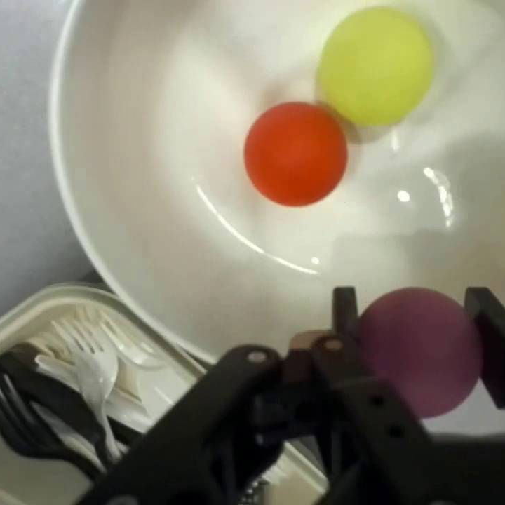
Query: What would you say the width of the red ball located at x=295, y=153 is? A rough figure will do. Say it as you would aloud.
Result: four centimetres
Query: Distance from the yellow ball located at x=376, y=66 to the purple ball located at x=419, y=355? A rough figure will do. Say it as you would aloud.
Result: ten centimetres
Query: Which object, the yellow ball located at x=376, y=66 or the purple ball located at x=419, y=355, has more distance to the camera?
Result: the yellow ball
Query: If I'm looking through this camera, how far away is the red ball located at x=295, y=153? A rough figure will do. Say it as you would aloud.
Result: nineteen centimetres
